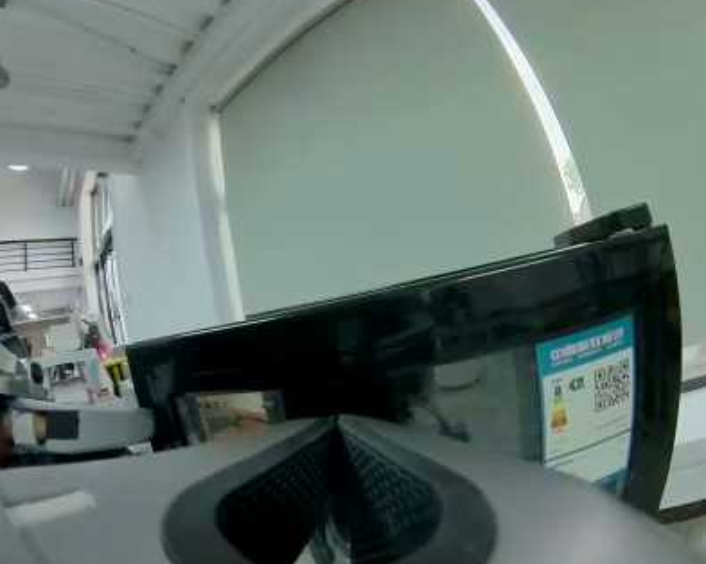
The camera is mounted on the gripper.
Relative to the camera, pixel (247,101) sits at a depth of 1.6 m.
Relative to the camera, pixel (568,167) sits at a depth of 0.8 m.
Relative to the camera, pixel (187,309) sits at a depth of 1.9 m.
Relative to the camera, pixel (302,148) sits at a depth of 1.4 m.
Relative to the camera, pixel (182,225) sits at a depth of 1.8 m.
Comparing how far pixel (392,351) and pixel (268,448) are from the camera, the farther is pixel (392,351).
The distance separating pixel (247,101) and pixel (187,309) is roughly 1.6 m.
